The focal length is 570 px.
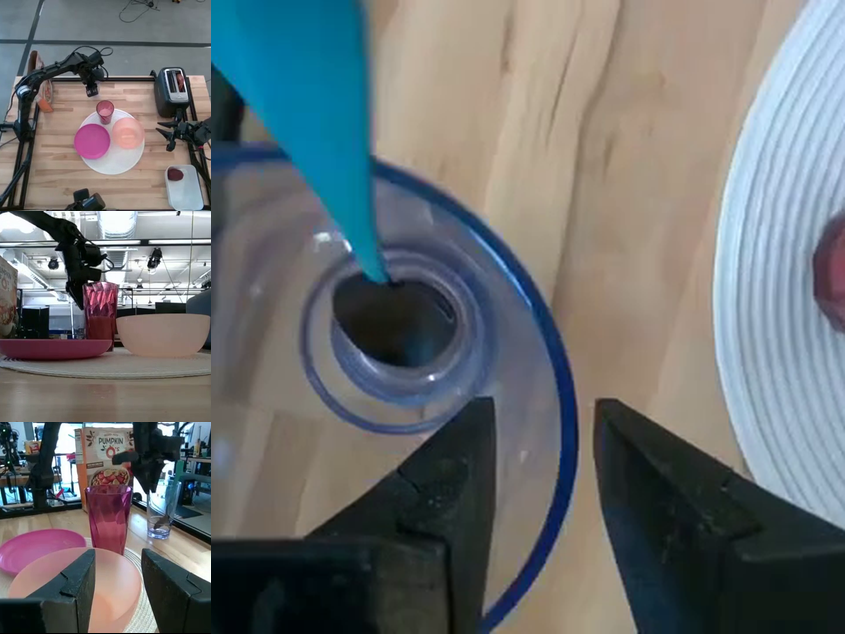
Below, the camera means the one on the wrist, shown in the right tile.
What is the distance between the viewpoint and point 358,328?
218 mm

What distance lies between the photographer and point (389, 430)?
0.748 feet

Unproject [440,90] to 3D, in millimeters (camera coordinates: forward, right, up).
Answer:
(216, -33, 86)

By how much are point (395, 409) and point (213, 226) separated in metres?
0.100

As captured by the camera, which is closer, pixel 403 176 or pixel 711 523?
pixel 711 523

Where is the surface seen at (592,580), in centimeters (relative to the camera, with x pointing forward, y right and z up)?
(24.2, 2.7, -11.2)

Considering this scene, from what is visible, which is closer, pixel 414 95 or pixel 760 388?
pixel 414 95

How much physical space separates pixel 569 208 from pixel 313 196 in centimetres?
9.9

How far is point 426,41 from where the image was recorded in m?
0.214

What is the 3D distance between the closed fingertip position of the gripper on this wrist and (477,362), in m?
0.119

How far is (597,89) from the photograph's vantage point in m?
0.221

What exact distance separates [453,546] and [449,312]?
0.165 metres

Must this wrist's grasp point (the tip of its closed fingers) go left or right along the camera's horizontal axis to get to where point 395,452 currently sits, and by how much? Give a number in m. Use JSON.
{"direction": "left", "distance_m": 0.058}

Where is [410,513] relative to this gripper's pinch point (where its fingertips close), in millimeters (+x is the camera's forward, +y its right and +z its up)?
(-47, -17, -2)

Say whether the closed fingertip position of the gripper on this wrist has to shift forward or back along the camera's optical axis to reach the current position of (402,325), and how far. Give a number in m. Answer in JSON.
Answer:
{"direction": "forward", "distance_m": 0.110}

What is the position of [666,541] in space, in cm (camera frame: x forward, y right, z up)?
(7.3, 1.8, -2.9)

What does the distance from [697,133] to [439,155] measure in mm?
101

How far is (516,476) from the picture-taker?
23.5 cm

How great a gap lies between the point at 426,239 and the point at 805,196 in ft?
0.490

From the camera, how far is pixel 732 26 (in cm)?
22.2

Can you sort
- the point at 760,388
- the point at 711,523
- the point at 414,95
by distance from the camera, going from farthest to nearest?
1. the point at 760,388
2. the point at 414,95
3. the point at 711,523

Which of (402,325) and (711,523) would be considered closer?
(711,523)

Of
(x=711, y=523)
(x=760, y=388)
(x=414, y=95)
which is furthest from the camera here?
(x=760, y=388)

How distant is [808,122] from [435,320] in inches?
6.46

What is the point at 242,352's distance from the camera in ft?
0.722

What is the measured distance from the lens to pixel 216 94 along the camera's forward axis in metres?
0.199

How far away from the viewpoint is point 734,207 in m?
0.229
